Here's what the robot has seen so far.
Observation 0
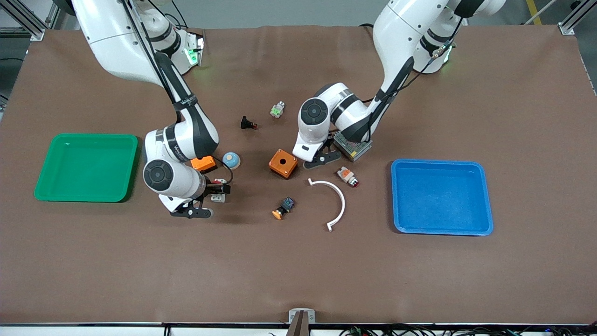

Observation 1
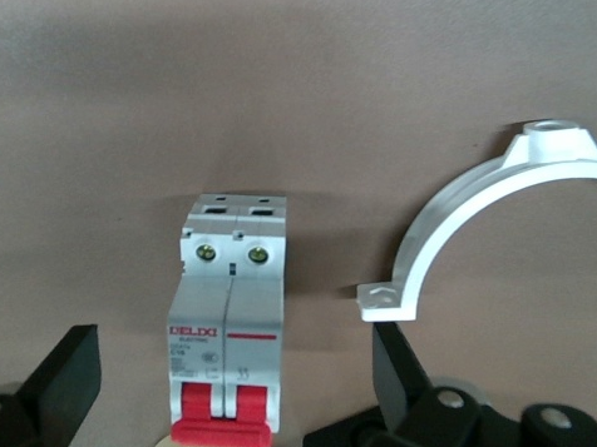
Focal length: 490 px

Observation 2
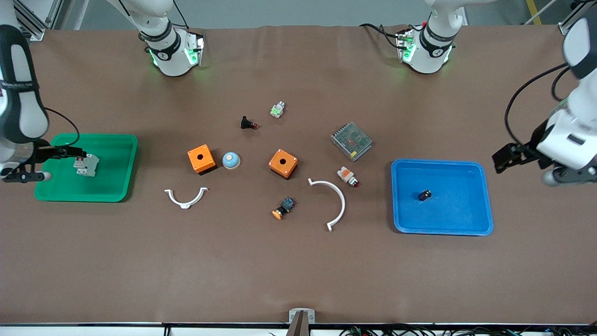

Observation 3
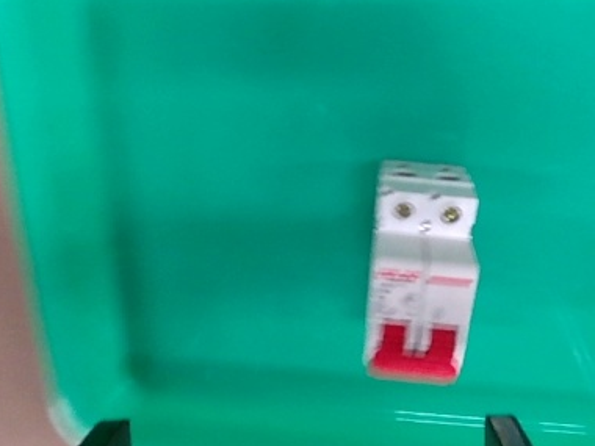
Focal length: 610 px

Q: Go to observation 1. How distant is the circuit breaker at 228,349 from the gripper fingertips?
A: 1.6 cm
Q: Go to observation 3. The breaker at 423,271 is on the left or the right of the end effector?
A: right
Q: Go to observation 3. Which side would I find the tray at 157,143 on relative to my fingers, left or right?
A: left
